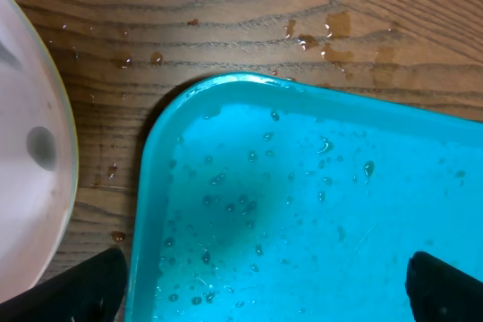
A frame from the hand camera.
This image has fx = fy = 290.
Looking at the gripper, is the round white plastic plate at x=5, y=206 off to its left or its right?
I'd say left.
